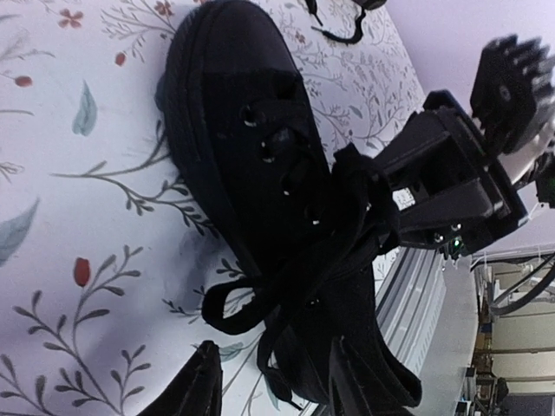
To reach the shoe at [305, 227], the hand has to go right.
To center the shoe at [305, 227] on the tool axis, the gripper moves 12 millimeters right and 25 millimeters up.
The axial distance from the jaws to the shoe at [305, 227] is 44 millimeters.
